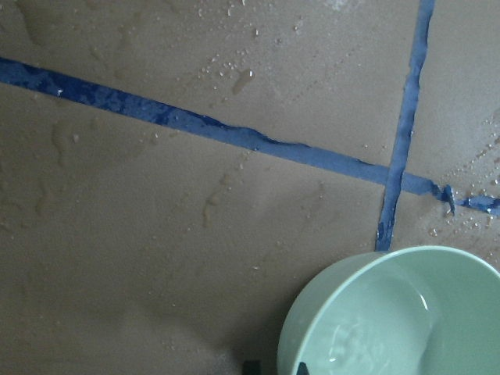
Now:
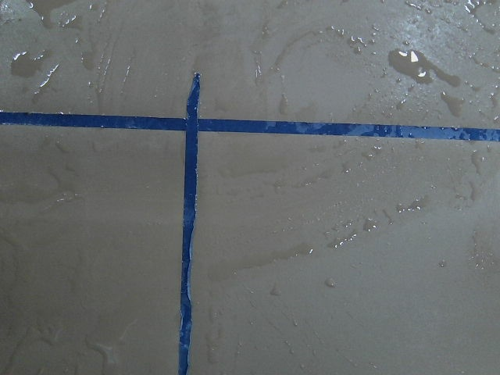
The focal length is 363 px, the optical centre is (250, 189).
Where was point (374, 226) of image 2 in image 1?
out of view
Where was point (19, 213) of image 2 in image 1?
out of view
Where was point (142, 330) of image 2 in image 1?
out of view
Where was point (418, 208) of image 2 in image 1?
out of view
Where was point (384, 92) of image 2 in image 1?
out of view
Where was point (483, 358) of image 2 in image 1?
out of view
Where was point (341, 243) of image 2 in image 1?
out of view
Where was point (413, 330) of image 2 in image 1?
out of view
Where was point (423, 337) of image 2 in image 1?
out of view
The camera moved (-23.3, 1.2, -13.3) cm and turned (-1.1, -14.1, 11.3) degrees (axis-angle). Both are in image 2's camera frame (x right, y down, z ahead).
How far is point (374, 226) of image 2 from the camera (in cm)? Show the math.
Match in image 1: out of view, so can't triangulate
Estimated depth ≈ 29.9 cm
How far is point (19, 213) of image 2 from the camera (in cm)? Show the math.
Match in image 1: out of view, so can't triangulate
Estimated depth ≈ 29.2 cm
